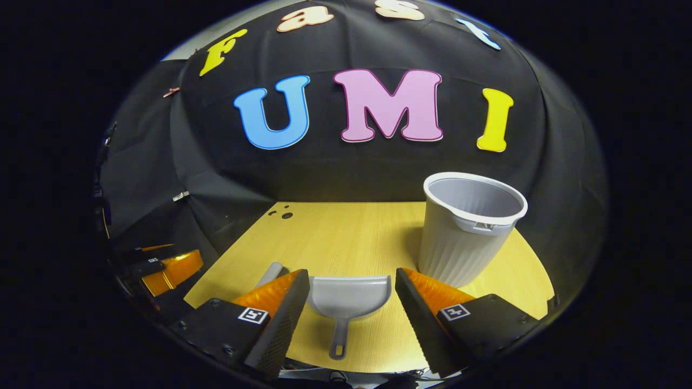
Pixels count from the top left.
Out of pixel x=265, y=293 and pixel x=313, y=270, which one is the farther away?

I'd go with pixel x=313, y=270.

I'd like the distance from the camera to pixel x=431, y=308. (Unit: metres)

0.078 m.

Work out how far pixel x=265, y=293 is from pixel x=431, y=308. (Unit: metres)

That's roughly 0.112 m.

